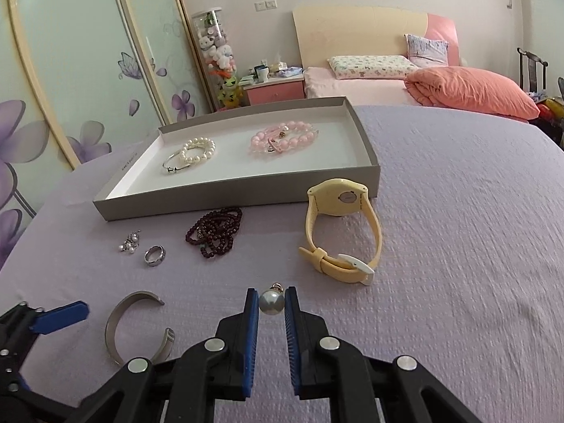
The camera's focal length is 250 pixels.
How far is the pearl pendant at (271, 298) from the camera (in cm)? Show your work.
Real size ≈ 1.5 cm
Edges: (271, 286), (271, 315)
Size in the image = 315 - 286 = 29 px
Distance from the camera = focal length * real size / size in the image = 250 * 1.5 / 29 = 12.9 cm
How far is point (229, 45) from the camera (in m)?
1.701
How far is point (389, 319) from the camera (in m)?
0.140
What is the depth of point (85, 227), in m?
0.287
